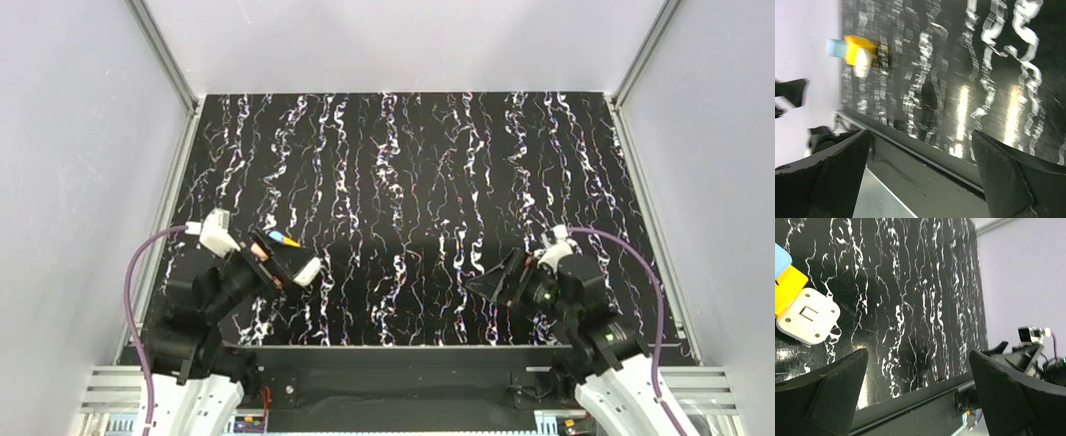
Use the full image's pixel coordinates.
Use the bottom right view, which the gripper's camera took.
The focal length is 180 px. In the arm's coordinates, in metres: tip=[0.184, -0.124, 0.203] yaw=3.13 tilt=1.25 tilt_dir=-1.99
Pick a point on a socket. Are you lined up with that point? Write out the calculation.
Socket: pixel (789, 286)
Where the gripper would land if lowered vertically: (822, 355)
Gap right in the image ≈ -0.066 m
Gap up in the image ≈ 0.075 m
Image right, in the arm's axes = (cos(yaw), sin(yaw)) = (cos(3.13), sin(3.13)) = (-1.000, 0.012)
Image up, in the arm's axes = (-sin(yaw), cos(yaw)) = (-0.012, -1.000)
Move = gap right * image right + gap up * image up = -0.066 * (-1.000, 0.012) + 0.075 * (-0.012, -1.000) = (0.065, -0.076) m
New position = tip + move = (0.184, -0.124) + (0.065, -0.076) = (0.249, -0.200) m
Distance to move = sqrt(0.065^2 + (-0.076)^2) = 0.100 m
Lined up (within 0.02 m)? 0.100 >= 0.02, so no
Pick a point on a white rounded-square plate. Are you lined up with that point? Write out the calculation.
White rounded-square plate: pixel (807, 315)
Where the gripper would land if lowered vertically: (822, 355)
Gap right in the image ≈ -0.042 m
Gap up in the image ≈ 0.048 m
Image right, in the arm's axes = (cos(yaw), sin(yaw)) = (cos(3.13), sin(3.13)) = (-1.000, 0.012)
Image up, in the arm's axes = (-sin(yaw), cos(yaw)) = (-0.012, -1.000)
Move = gap right * image right + gap up * image up = -0.042 * (-1.000, 0.012) + 0.048 * (-0.012, -1.000) = (0.041, -0.049) m
New position = tip + move = (0.184, -0.124) + (0.041, -0.049) = (0.225, -0.173) m
Distance to move = sqrt(0.041^2 + (-0.049)^2) = 0.064 m
Lined up (within 0.02 m)? 0.064 >= 0.02, so no
